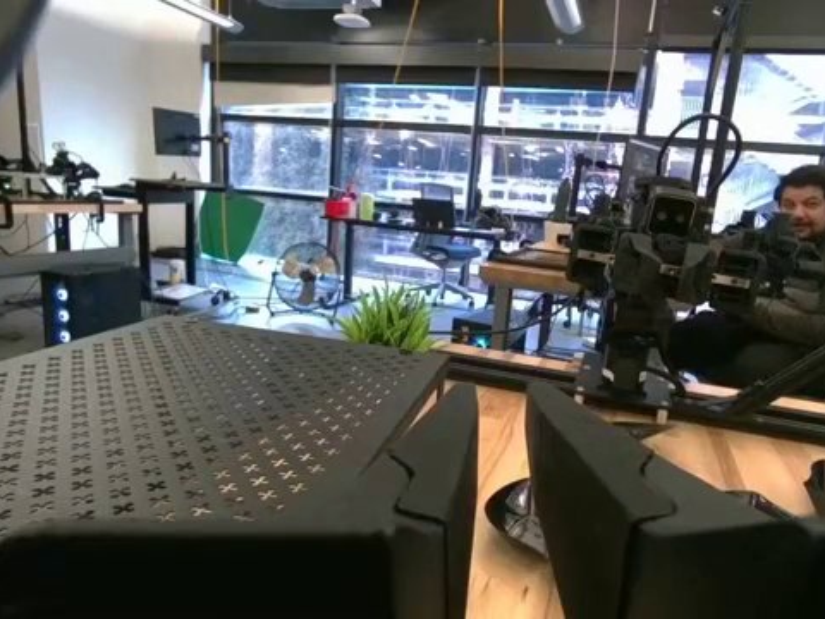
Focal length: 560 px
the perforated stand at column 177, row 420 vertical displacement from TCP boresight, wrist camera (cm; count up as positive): -8.0
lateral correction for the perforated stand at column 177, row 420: left
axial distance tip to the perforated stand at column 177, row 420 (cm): 13.1
